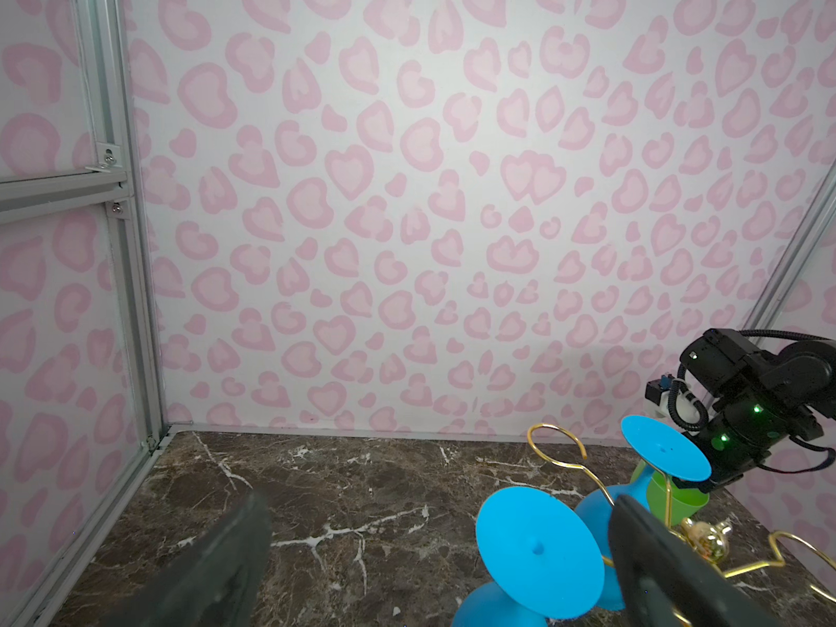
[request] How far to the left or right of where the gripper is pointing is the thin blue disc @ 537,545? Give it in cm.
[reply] 6.5 cm to the right.
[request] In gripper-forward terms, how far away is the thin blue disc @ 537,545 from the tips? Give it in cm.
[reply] 7.1 cm.
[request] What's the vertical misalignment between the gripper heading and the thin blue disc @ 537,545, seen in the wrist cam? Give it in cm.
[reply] 12.8 cm down.
